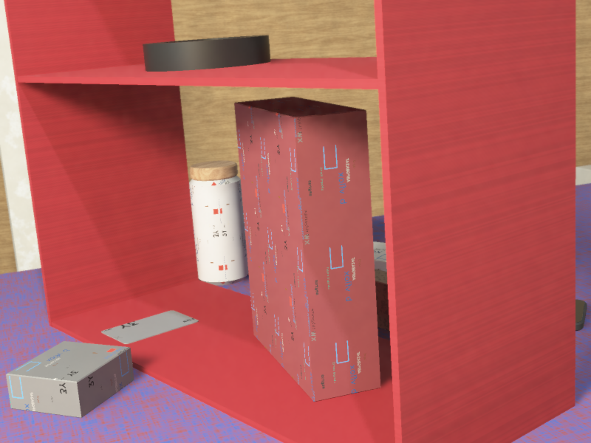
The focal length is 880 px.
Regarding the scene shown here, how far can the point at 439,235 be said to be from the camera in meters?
0.54

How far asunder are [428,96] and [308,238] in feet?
0.61

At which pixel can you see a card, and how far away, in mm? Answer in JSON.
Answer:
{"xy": [149, 326], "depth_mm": 901}

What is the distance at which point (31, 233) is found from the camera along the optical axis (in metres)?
2.20

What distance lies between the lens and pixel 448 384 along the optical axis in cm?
56.8

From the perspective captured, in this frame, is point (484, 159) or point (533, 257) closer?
point (484, 159)

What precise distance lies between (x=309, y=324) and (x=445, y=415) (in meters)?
0.15

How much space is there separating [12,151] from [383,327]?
4.999 feet

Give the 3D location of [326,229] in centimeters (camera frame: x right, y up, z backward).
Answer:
(2.3, -0.6, -67.2)

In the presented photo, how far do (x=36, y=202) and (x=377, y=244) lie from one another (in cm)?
40.6

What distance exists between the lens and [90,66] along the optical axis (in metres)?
0.93

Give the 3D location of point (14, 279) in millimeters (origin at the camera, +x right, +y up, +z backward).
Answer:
(-365, -75, -1139)

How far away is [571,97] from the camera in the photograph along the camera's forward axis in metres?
0.62

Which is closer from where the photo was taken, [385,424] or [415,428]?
[415,428]

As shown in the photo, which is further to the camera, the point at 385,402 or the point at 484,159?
the point at 385,402

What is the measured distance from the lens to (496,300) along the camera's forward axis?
59.0 centimetres

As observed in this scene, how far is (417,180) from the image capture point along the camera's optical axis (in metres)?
0.52

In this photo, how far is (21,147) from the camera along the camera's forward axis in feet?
7.05
